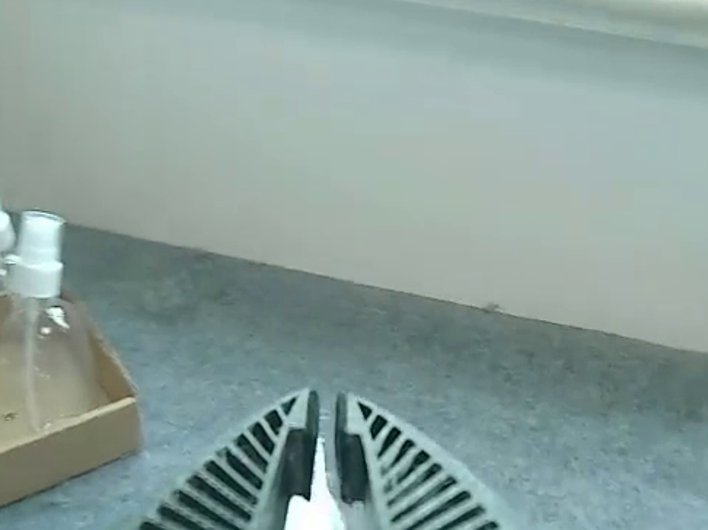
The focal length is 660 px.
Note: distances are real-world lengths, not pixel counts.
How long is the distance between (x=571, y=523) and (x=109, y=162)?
458 mm

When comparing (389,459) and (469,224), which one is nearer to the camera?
(389,459)

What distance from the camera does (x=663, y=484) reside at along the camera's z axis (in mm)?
392

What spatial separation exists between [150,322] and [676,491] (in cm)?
37.7

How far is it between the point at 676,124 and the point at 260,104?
0.297 m

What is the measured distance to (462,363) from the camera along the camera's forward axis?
48.0cm

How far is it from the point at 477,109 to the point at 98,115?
1.023 feet

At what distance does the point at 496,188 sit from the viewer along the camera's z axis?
1.609 ft

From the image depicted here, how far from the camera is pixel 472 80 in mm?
456

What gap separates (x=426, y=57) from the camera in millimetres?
457

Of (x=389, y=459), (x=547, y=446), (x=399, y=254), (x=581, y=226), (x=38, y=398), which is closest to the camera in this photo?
(x=389, y=459)

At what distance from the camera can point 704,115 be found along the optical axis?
423 millimetres

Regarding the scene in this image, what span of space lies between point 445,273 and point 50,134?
358 millimetres

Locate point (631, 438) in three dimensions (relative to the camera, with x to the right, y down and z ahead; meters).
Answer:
(0.181, 0.113, 0.422)

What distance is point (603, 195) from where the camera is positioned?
0.468m

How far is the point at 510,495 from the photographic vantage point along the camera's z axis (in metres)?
0.381

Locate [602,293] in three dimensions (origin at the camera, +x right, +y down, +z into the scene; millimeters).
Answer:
(193, 22, 506)

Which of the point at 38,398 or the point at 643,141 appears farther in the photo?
the point at 643,141

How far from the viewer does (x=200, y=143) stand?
542 millimetres

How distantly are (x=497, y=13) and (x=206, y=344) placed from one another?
30.1cm

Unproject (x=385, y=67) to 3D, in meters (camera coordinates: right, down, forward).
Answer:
(0.022, -0.140, 0.468)

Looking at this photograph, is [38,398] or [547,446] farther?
[547,446]

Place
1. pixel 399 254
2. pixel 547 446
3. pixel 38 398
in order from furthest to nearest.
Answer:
pixel 399 254 → pixel 547 446 → pixel 38 398
